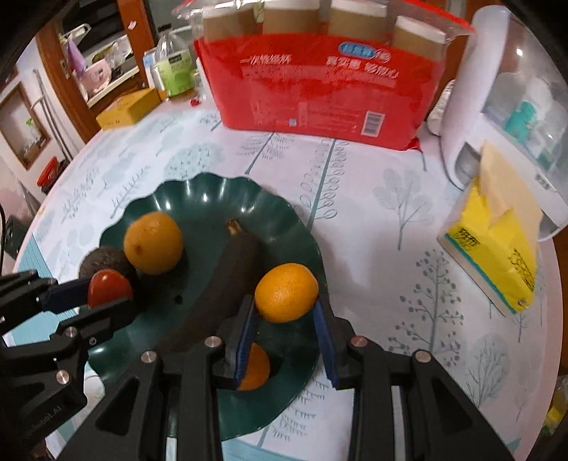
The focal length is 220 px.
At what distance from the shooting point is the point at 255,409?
0.12 meters

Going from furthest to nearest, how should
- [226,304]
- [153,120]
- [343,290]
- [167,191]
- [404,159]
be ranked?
1. [153,120]
2. [404,159]
3. [167,191]
4. [343,290]
5. [226,304]

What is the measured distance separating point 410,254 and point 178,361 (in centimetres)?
20.1

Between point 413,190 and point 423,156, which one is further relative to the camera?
point 423,156

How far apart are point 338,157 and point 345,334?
218 millimetres

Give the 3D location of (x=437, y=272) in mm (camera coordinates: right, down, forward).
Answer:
(149, 28, 172)

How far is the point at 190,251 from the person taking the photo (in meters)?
0.19

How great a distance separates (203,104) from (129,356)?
0.42 m

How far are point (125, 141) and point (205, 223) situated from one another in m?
0.33

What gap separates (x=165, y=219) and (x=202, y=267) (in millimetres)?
52

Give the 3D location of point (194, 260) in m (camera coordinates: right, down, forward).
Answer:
(-0.081, 0.014, 0.182)

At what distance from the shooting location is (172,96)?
13.40 inches

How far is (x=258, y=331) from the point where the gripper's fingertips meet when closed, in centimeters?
4.1

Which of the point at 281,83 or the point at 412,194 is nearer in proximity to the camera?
the point at 281,83

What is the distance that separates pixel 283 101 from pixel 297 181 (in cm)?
10.2

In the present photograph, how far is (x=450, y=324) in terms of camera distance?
148 mm

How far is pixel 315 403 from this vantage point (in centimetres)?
13.1

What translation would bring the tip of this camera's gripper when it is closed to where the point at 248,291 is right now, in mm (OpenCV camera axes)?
(-26, -4, 16)

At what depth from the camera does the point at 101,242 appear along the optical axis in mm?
174

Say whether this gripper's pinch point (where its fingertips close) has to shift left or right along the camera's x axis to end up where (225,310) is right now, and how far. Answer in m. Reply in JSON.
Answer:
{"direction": "left", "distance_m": 0.040}

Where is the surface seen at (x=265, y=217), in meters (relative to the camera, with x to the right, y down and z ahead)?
(-0.016, -0.022, 0.184)

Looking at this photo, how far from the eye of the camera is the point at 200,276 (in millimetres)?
175

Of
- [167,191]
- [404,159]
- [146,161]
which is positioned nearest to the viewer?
[167,191]

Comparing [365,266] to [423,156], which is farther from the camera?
[423,156]

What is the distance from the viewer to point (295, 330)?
0.471 ft

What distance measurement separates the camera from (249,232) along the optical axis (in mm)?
186

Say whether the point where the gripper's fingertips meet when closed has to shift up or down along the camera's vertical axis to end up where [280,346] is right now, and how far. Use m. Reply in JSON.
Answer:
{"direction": "down", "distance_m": 0.036}
